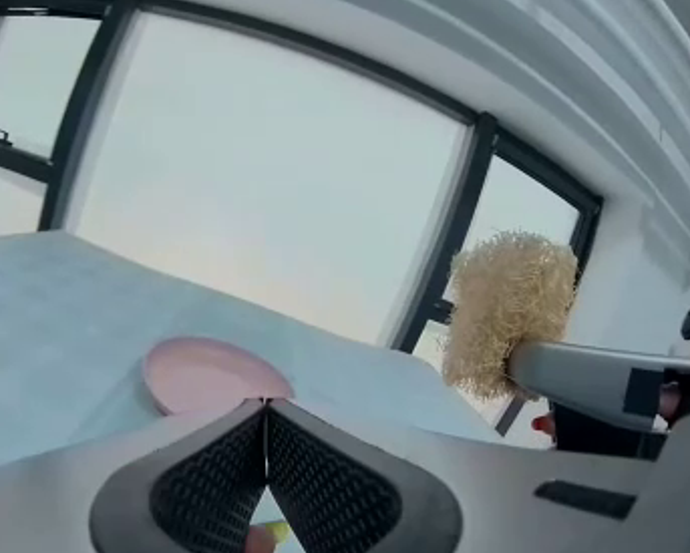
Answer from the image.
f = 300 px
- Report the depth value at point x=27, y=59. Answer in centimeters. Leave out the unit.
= 72.2
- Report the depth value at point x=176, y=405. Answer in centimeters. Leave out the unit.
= 36.3
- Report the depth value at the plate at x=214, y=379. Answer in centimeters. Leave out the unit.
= 46.9
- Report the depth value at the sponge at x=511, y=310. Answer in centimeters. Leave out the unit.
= 15.6
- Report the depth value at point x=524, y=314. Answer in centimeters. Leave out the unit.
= 15.5
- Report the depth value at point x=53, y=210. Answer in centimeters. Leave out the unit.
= 87.6
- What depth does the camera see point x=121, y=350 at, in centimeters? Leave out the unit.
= 40.6
